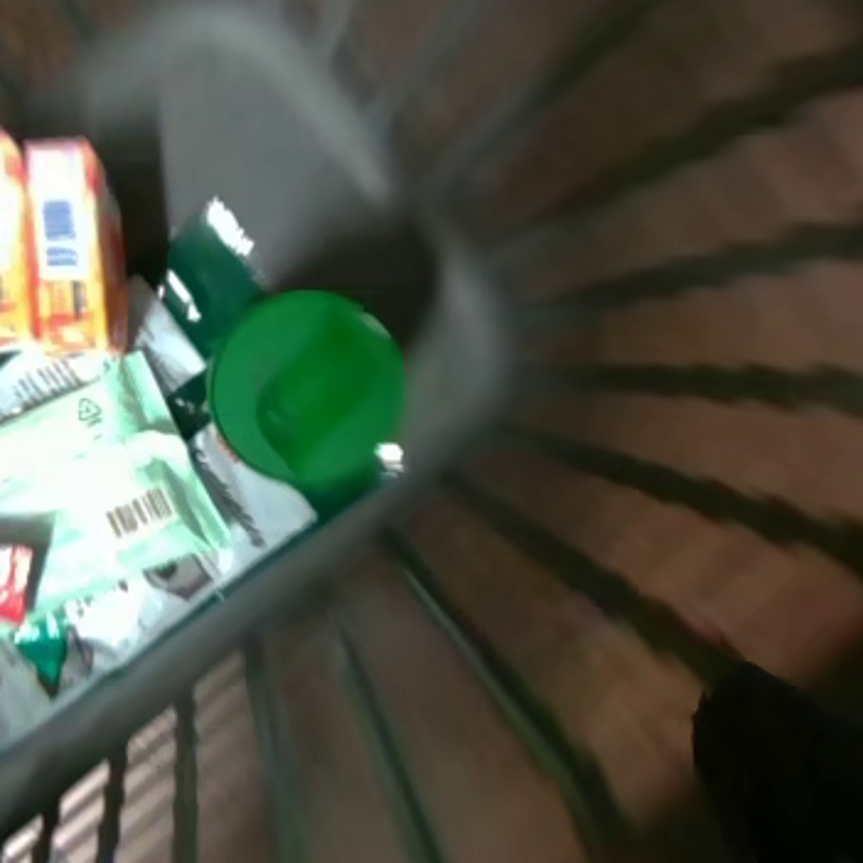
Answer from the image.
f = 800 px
Prompt: On the horizontal interval spanning the centers of the green lid and the barcode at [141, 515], which end, right or left, is the green lid at?
Response: Right.

Prompt: Would a robot that believes the barcode is further right than the green lid in this view be mistaken?
Response: Yes.

